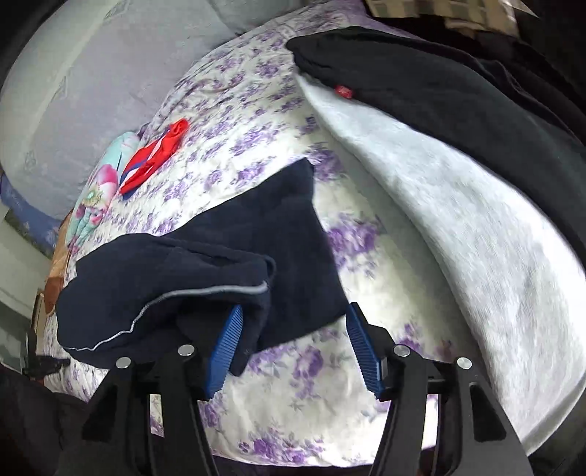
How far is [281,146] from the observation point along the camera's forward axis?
25.4cm

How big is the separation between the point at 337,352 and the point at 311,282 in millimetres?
49

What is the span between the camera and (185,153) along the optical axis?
1.393ft

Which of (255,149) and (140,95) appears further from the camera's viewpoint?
(140,95)

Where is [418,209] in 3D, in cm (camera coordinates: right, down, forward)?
(6.8, -2.1, 10.8)

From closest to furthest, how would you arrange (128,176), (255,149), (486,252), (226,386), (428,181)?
(486,252), (428,181), (226,386), (255,149), (128,176)

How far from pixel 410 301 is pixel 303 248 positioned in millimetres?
81

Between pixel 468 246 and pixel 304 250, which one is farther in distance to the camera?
pixel 304 250

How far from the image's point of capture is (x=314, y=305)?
140 millimetres

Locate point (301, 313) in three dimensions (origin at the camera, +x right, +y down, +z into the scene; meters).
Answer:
(0.005, 0.042, 0.142)

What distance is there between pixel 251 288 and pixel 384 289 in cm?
7.9

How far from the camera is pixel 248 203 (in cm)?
21.0

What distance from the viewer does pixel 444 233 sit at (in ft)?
0.313

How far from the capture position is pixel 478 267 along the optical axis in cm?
8.0

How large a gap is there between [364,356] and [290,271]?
0.276 ft

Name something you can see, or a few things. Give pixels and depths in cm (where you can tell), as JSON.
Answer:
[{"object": "grey-white blanket", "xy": [458, 220], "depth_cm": 9.5}, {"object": "red tag", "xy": [344, 92], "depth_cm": 20.3}, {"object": "red garment", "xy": [154, 157], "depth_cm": 46.4}, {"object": "pastel patterned cloth", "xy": [99, 194]}, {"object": "pants", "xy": [205, 256]}]

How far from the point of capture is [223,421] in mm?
132

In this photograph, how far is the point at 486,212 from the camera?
88 millimetres
